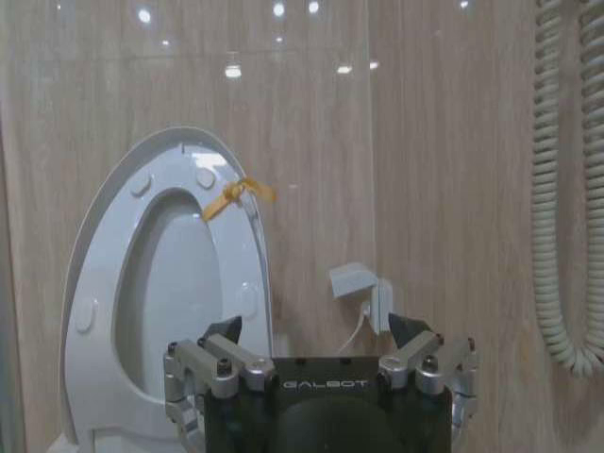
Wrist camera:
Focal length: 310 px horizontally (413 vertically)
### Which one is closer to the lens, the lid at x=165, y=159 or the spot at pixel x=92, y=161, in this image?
The lid at x=165, y=159 is closest.

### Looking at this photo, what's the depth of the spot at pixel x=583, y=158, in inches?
Estimated at 10.4 in.

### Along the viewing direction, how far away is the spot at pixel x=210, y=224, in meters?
The depth is 0.595 m.

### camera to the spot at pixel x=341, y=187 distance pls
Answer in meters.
0.925 m, roughly.

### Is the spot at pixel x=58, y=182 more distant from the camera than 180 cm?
Nope

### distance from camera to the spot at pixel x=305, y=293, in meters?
Close to 0.920 m.

